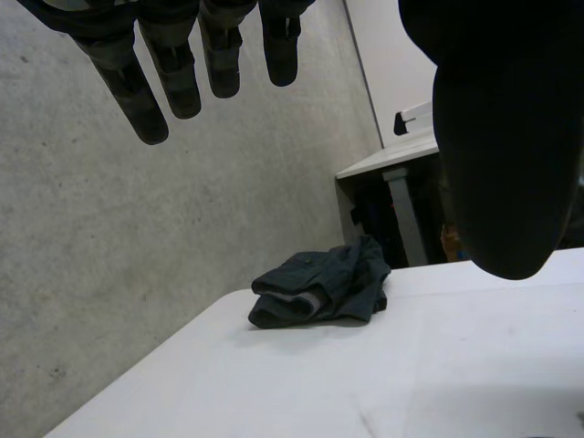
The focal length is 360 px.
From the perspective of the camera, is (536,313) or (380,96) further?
(380,96)

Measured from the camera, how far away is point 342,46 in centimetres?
227.7

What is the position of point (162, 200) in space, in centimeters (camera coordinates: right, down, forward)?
(-30.5, -5.1, 83.8)

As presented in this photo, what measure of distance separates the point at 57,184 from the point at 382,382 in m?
0.627

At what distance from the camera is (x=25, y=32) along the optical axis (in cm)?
63.8

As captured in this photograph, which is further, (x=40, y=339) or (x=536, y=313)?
(x=40, y=339)

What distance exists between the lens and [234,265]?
3.332ft

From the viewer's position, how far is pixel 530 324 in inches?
17.32

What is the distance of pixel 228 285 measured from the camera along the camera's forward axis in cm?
98.1

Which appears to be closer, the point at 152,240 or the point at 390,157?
the point at 152,240

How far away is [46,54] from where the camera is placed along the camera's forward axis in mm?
662

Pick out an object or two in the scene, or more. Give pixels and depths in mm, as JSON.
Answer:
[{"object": "crumpled dark garment", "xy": [319, 287], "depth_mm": 595}]

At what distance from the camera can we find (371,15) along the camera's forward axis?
234.9 cm

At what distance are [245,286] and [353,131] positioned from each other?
1454 mm

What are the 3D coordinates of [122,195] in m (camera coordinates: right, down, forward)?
(-0.356, -0.055, 0.747)

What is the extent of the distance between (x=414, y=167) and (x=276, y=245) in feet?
2.862

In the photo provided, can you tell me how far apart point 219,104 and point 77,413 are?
0.853m

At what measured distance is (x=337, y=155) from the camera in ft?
6.121
